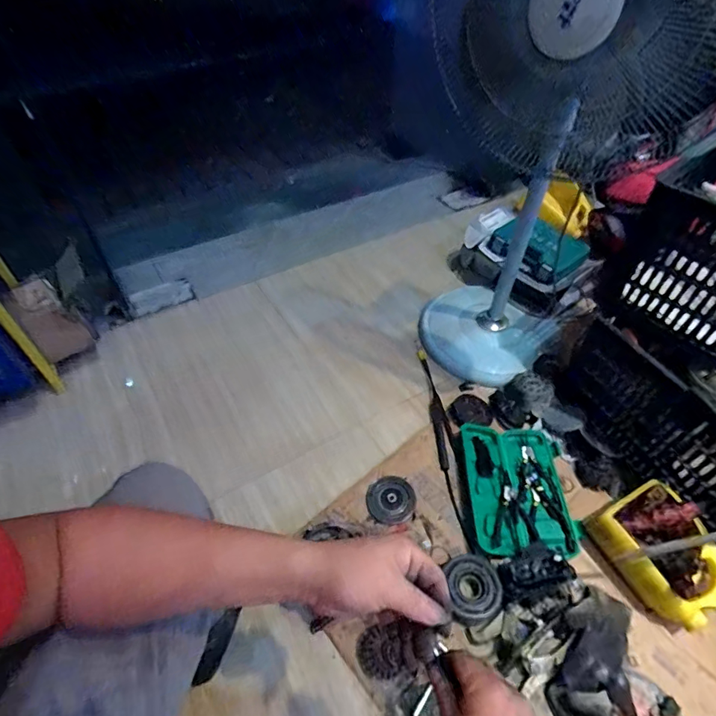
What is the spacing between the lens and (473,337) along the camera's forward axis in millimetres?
1270

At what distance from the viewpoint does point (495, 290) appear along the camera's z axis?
1254 millimetres

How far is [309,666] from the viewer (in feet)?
2.522

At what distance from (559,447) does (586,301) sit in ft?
1.875

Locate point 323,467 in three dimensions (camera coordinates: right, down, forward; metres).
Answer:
(-0.080, 0.254, 1.027)

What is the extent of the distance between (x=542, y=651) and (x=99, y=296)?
54.41 inches

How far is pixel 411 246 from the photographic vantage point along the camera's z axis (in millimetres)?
1580

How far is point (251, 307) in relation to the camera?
4.536 feet

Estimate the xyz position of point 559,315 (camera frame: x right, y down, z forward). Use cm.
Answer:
(62.9, -13.2, 138.3)

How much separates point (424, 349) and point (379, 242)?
52.4 centimetres

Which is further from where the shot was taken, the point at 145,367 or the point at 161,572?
the point at 145,367

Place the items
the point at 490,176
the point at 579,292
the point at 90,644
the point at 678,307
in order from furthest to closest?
the point at 490,176
the point at 579,292
the point at 678,307
the point at 90,644

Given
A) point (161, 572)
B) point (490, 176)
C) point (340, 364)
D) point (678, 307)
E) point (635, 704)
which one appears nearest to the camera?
point (161, 572)

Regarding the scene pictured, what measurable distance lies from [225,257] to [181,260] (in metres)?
0.146

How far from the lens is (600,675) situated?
0.741 meters

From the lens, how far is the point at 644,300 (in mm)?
934

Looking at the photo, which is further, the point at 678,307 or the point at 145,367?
the point at 145,367

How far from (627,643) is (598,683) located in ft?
0.327

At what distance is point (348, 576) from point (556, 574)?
2.047 feet

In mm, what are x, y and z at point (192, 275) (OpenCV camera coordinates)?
(-578, -288, 1548)

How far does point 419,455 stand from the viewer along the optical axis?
1.039 m

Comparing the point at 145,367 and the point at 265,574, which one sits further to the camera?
the point at 145,367

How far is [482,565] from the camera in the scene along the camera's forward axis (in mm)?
845
